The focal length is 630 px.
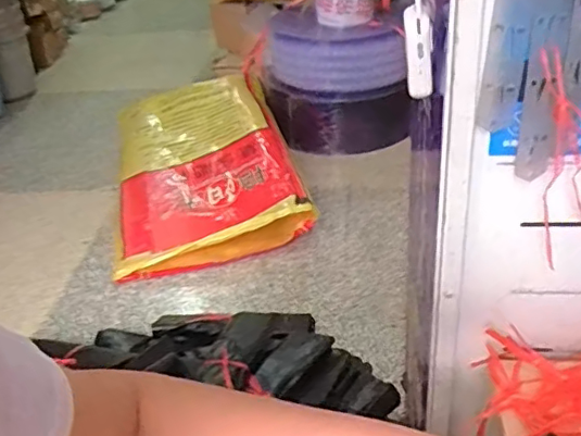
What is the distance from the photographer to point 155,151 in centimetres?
191.3

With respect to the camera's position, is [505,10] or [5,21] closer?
[505,10]

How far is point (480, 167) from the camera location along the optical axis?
556 mm

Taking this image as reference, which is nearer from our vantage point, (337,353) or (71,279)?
(337,353)

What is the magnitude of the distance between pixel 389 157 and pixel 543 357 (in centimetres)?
133.0

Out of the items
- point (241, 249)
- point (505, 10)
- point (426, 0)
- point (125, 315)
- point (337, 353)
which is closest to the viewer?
point (505, 10)

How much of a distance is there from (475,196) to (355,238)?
3.453ft

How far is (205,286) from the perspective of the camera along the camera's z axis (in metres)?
1.518

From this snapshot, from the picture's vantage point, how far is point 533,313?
64.2cm

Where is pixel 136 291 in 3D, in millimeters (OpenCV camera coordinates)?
(-371, 178, 1521)

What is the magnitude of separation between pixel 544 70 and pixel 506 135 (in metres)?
0.072

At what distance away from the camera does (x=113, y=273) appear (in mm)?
1553

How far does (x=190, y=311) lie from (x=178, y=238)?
21.3 centimetres

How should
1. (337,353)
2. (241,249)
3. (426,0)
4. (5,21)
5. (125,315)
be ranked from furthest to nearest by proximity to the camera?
(5,21) → (241,249) → (125,315) → (337,353) → (426,0)

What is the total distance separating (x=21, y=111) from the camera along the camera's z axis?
2551 millimetres

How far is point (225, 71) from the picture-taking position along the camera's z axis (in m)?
2.212

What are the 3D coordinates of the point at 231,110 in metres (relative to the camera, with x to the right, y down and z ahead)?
(-0.182, -0.334, 1.942)

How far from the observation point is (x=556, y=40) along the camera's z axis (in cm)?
46.7

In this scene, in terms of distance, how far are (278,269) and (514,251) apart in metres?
0.966

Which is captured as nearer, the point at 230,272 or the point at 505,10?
the point at 505,10

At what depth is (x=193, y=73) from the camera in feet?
8.987

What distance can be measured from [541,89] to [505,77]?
2.9cm

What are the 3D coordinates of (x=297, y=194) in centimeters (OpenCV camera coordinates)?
(1.7, -6.1, 159.0)
